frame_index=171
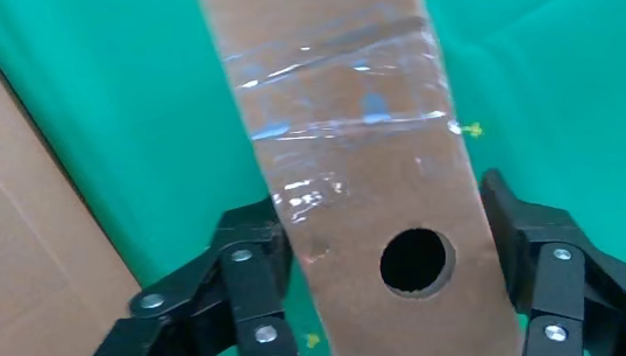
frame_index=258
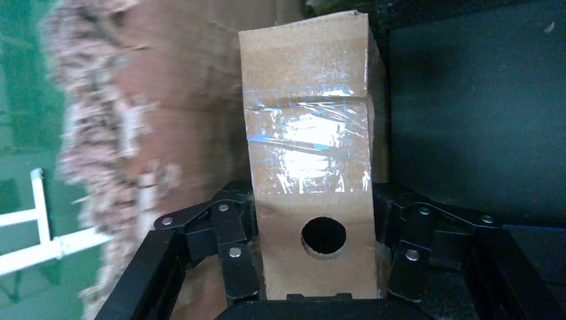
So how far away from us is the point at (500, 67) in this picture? 9.7 inches
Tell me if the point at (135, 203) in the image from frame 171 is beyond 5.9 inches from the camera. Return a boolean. true
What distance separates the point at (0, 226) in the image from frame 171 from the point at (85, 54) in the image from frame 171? 5.1 inches
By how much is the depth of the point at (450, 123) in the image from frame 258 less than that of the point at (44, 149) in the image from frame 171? 3.7 inches
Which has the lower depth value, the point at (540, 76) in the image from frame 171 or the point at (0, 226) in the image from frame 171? the point at (0, 226) in the image from frame 171
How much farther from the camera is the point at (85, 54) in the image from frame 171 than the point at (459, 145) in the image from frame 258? 3.4 inches
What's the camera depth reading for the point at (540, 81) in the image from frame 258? 9.3 inches
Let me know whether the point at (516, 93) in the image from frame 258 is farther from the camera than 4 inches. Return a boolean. true
